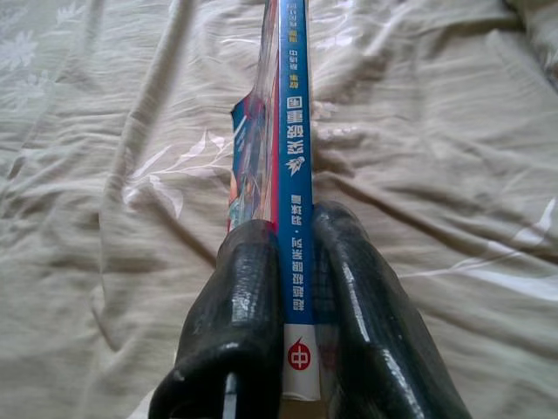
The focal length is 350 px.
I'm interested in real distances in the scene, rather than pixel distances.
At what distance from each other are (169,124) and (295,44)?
262 millimetres

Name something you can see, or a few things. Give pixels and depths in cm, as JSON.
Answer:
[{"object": "thin book", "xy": [291, 165], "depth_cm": 9.7}]

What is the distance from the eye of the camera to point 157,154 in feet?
1.07

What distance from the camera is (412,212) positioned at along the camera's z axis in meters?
0.26

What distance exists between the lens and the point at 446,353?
0.659 ft

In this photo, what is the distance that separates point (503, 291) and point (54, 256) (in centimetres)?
33.4

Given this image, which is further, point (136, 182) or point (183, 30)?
point (183, 30)

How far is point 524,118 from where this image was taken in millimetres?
287

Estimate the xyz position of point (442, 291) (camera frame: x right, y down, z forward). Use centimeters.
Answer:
(10.7, 5.5, 22.1)

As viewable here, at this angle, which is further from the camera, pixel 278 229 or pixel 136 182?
pixel 136 182

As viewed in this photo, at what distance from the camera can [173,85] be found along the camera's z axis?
391 mm

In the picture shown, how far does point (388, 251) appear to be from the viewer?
9.59 inches

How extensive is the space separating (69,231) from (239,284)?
0.29m

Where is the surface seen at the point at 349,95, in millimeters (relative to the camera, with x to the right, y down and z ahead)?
(71, -105, 331)

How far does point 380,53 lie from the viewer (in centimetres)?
36.2

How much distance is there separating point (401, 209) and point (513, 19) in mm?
261

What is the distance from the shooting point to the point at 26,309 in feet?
0.88

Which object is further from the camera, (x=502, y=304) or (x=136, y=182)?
(x=136, y=182)
